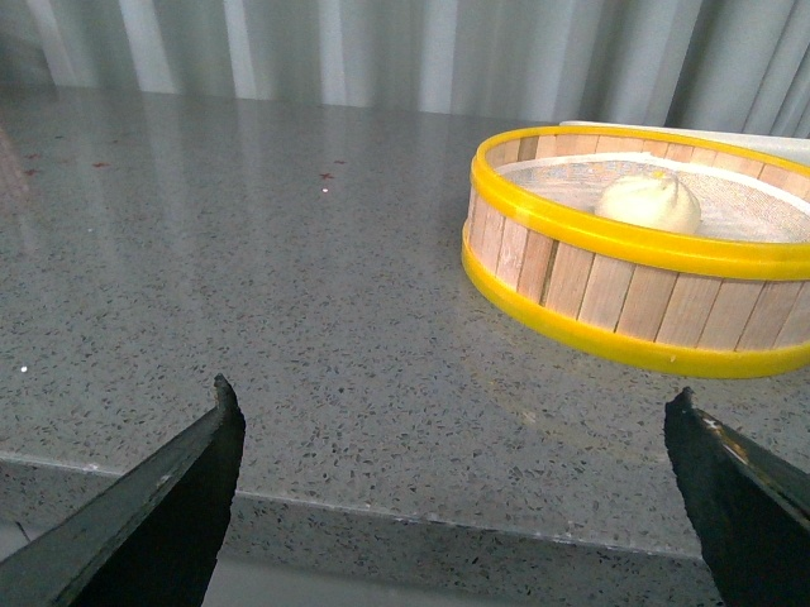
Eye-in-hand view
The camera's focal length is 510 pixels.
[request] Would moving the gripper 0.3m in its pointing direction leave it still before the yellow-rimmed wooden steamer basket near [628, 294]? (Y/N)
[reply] N
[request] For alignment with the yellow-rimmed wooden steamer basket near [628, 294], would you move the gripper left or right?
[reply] right
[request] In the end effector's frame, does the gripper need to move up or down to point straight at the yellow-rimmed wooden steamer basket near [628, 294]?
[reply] down
